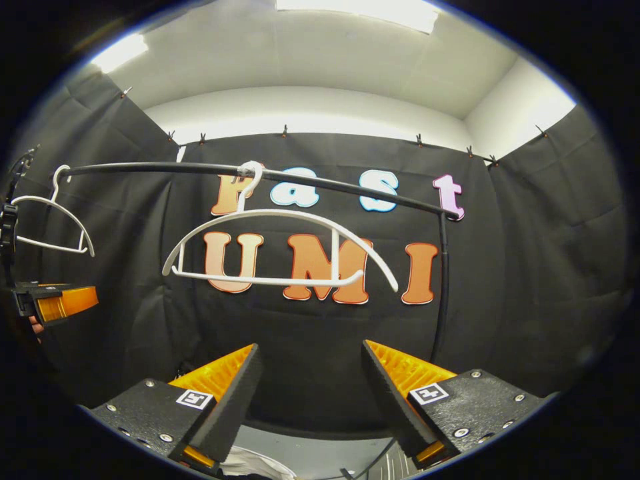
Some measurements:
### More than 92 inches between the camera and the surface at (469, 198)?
Nope.

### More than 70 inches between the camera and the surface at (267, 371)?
Nope.

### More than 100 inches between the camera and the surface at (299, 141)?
Nope.

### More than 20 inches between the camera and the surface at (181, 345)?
Yep.

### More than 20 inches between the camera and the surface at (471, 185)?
Yep.

